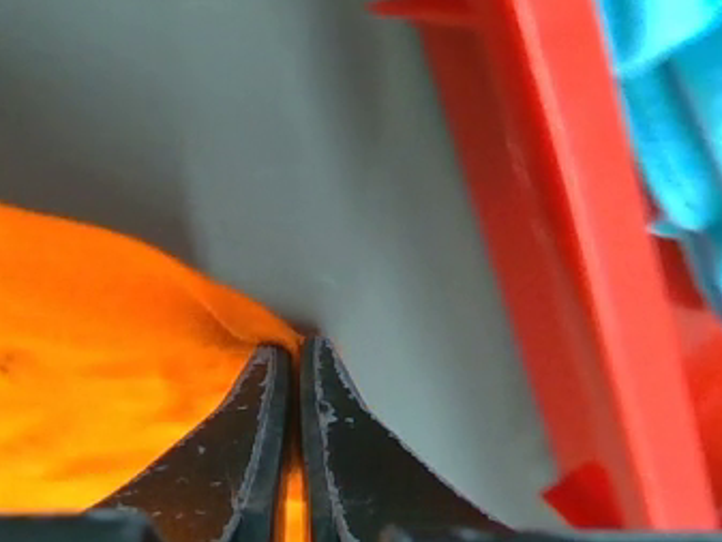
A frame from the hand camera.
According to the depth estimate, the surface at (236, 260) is 196 mm from the camera.
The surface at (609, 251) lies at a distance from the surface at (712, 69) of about 52 mm.
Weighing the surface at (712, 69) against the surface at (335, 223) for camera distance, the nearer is the surface at (712, 69).
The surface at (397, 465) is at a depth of 91 mm.
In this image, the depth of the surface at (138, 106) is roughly 176 mm.
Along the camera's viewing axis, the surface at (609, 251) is 138 mm out.
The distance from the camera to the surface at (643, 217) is 138 mm.
